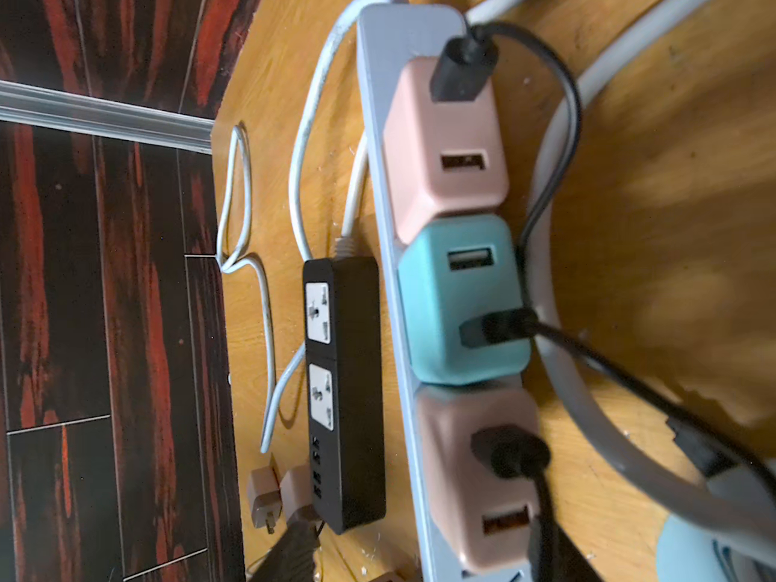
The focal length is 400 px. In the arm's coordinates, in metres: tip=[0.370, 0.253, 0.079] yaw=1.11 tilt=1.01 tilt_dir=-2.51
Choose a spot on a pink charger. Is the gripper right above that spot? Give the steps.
Pink charger: pixel (477, 503)
Where the gripper would land: (452, 534)
Gap right in the picture ≈ 0.005 m
Gap up in the picture ≈ 0.009 m
Picture right, in the arm's axes = (cos(yaw), sin(yaw)) = (cos(1.11), sin(1.11)) = (0.445, 0.896)
Picture up, in the arm's axes = (-sin(yaw), cos(yaw)) = (-0.896, 0.445)
Move = gap right × picture right + gap up × picture up = 0.005 × (0.445, 0.896) + 0.009 × (-0.896, 0.445) = (-0.006, 0.008) m
New position = tip + move = (0.370, 0.253) + (-0.006, 0.008) = (0.364, 0.261) m
Distance to move = √((-0.006)² + 0.008²) = 0.010 m
Lined up (within 0.02 m)? 0.010 < 0.02, so yes
